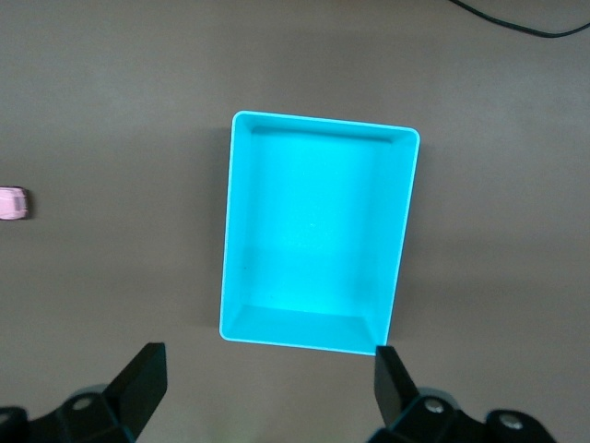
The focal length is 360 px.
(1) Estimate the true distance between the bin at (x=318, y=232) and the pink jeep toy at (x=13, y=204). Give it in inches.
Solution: It's about 19.3 inches.
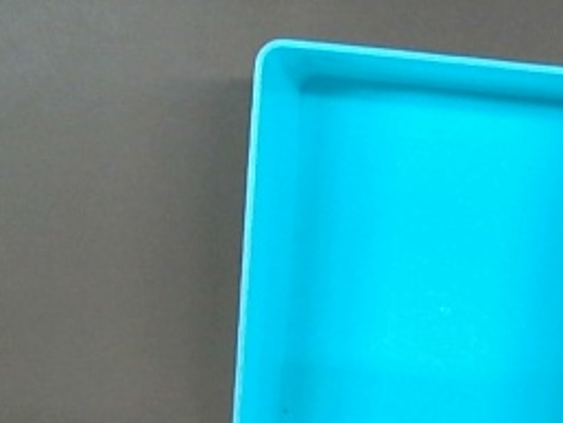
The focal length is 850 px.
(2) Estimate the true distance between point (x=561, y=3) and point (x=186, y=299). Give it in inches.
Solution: It's about 12.5 inches.
